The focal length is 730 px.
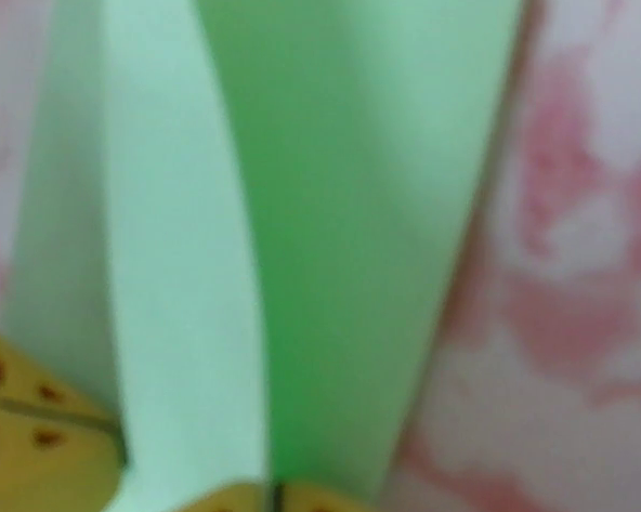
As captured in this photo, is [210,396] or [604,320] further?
[210,396]

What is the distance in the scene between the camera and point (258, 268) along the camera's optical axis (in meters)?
0.10

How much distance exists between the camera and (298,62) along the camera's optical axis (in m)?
0.09

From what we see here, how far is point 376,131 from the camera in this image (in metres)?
0.09

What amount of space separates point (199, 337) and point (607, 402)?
0.05m

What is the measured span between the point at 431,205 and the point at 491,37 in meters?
0.02

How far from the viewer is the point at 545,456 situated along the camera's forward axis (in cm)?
8.4

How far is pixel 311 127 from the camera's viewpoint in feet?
0.30

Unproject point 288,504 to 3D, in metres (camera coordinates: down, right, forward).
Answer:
(0.031, -0.004, 0.085)

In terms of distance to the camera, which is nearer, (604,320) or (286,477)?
(604,320)

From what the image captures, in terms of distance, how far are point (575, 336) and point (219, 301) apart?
4.5 cm

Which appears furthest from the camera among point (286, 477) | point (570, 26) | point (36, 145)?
point (36, 145)

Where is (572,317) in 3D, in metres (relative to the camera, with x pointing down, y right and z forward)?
(0.008, 0.029, 0.080)

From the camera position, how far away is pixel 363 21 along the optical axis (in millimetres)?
86

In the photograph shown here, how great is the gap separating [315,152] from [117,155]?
0.091 feet

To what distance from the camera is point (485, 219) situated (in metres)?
0.09

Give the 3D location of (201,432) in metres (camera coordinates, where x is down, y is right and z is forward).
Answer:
(0.026, -0.017, 0.104)

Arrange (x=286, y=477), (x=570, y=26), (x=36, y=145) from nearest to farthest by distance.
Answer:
(x=570, y=26) < (x=286, y=477) < (x=36, y=145)

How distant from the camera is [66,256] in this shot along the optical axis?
0.14 metres

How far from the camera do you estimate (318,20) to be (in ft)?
0.29

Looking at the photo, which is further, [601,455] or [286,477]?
[286,477]

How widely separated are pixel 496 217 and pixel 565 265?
10 millimetres
